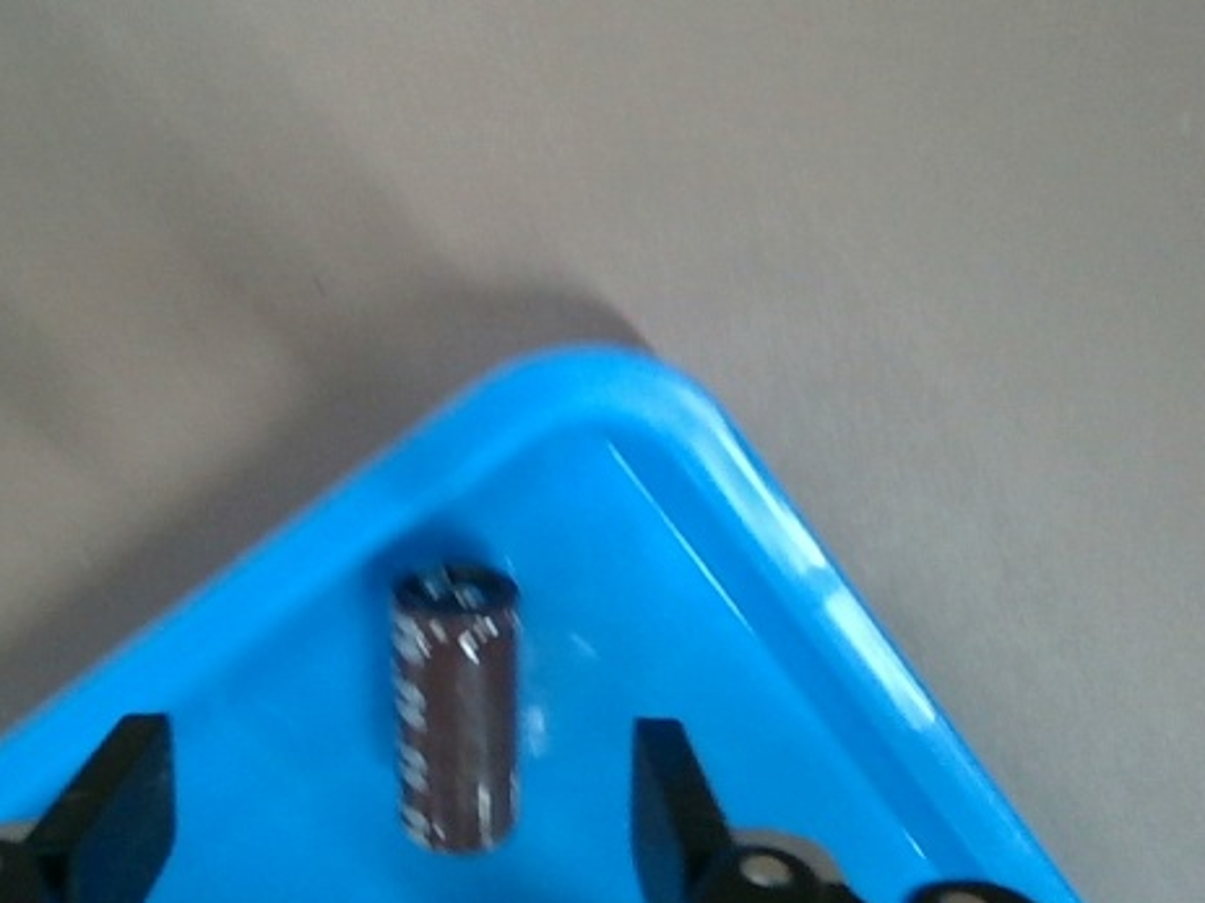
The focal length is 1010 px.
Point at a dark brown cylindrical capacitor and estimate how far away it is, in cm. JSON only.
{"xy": [459, 607], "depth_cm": 22.4}
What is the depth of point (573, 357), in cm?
20.2
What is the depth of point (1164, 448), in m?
0.240
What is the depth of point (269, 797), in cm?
26.2
